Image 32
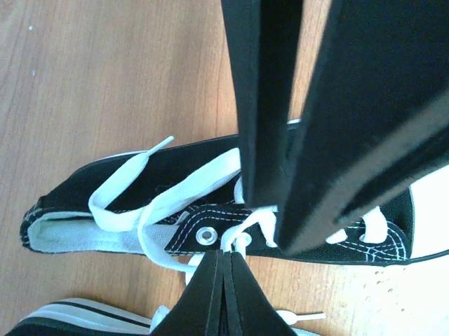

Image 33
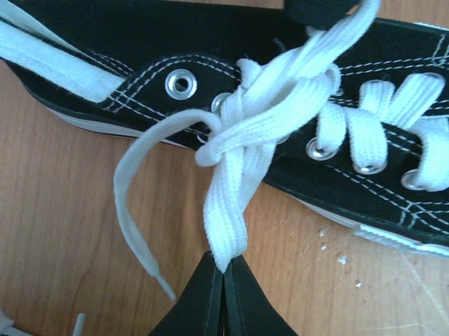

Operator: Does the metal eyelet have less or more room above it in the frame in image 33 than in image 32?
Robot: less
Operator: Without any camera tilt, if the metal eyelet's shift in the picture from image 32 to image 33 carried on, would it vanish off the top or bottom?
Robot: top
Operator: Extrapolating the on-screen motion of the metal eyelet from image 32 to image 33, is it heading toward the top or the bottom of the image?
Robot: the top
